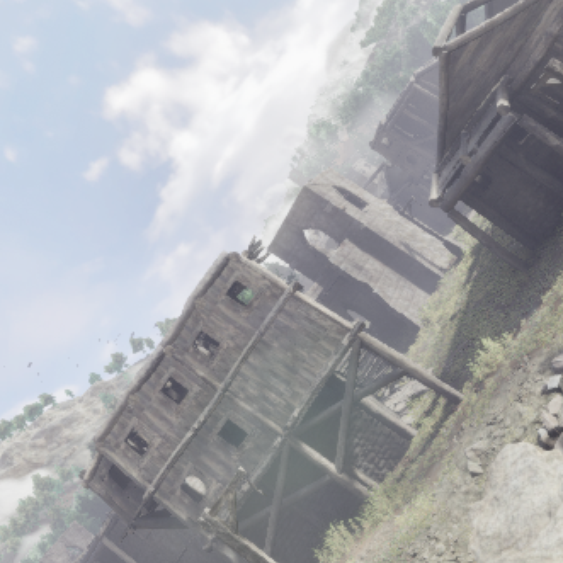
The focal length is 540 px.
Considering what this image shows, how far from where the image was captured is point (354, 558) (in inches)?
690

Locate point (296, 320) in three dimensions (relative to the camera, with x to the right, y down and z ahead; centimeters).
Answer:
(57, 148, 2059)

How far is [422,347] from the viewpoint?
31330mm

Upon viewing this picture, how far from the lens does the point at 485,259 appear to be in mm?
31228

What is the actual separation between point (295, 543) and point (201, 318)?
381 inches

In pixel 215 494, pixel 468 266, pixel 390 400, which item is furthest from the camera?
pixel 468 266

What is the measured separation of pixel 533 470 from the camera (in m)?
11.9

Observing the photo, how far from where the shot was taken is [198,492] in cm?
2326

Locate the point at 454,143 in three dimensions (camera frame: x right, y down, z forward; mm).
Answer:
(7254, -5766, 22850)

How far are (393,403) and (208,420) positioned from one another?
958 centimetres

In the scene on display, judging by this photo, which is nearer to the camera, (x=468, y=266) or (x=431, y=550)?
(x=431, y=550)

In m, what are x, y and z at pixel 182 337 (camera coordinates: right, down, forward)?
(-3.80, 2.16, 20.90)

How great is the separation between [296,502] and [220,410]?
433 cm

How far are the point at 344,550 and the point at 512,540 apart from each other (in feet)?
28.7

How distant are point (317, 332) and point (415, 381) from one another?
819cm

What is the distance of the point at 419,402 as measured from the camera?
78.2 feet

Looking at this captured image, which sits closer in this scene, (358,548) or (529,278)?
(358,548)

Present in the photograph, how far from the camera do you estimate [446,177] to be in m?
22.1

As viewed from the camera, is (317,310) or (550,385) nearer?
(550,385)

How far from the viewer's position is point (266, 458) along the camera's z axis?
19987 mm

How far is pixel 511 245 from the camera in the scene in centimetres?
2693

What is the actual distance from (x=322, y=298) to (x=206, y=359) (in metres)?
15.1

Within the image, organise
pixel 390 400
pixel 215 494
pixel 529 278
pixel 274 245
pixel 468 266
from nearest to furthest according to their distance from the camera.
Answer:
1. pixel 215 494
2. pixel 529 278
3. pixel 390 400
4. pixel 468 266
5. pixel 274 245
